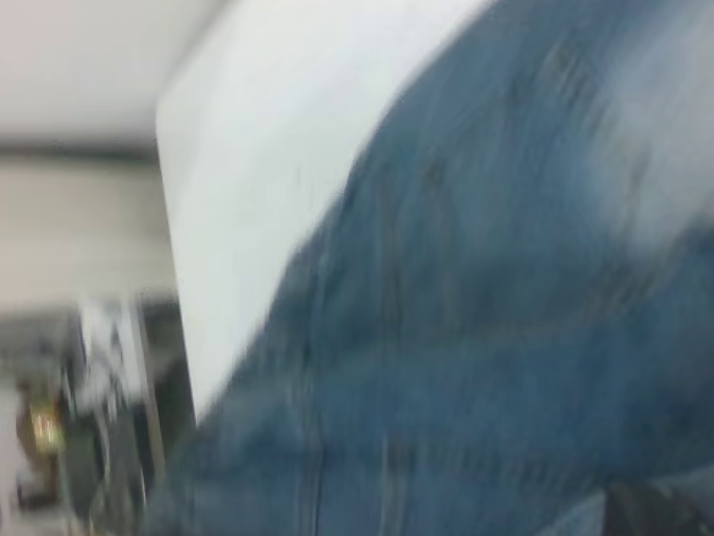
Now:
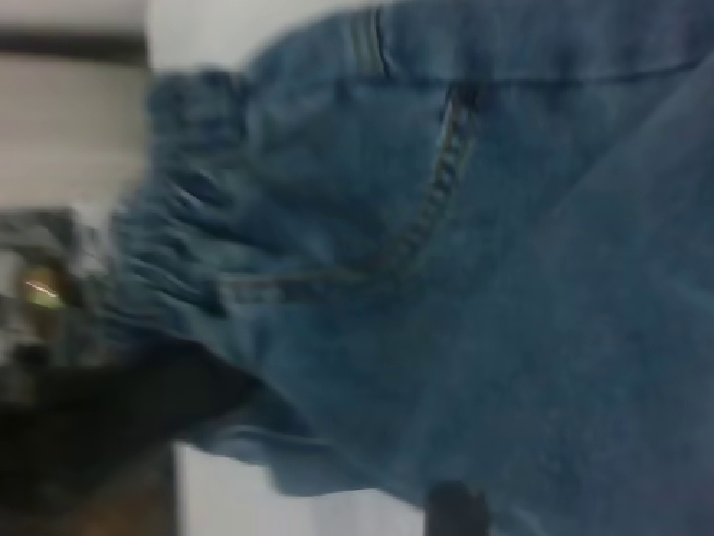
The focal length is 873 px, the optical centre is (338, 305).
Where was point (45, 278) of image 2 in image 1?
[46, 411]
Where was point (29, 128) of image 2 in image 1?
[59, 231]
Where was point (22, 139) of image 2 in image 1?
[54, 240]
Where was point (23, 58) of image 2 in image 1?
[52, 176]
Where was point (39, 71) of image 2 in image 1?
[66, 185]
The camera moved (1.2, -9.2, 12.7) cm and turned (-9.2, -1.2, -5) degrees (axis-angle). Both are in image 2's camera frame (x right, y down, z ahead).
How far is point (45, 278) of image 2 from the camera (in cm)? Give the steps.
In image 1: (46, 411)
Lens distortion: small
Corrected for the turn = (46, 411) rotated by (9.2, 1.2, 5) degrees = (65, 245)
Shift in y = 245 - 278 = -33 px
Pixels from centre = 245 - 305 = -60 px
Depth = (focal length * move down - pixels from centre * move ahead) / shift = (873 * (-9.2) - (-60) * 12.7) / (-33) = (-8031.6 - (-762)) / (-33) = -7269.6 / (-33) = 220.3 cm
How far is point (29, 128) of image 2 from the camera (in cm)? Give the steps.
In image 1: (59, 231)
Lens distortion: small
Corrected for the turn = (59, 231) rotated by (9.2, 1.2, 5) degrees = (85, 64)
Shift in y = 64 - 128 = -64 px
Pixels from centre = 64 - 305 = -241 px
Depth = (focal length * move down - pixels from centre * move ahead) / shift = (873 * (-9.2) - (-241) * 12.7) / (-64) = (-8031.6 - (-3060.7)) / (-64) = -4970.9 / (-64) = 77.7 cm
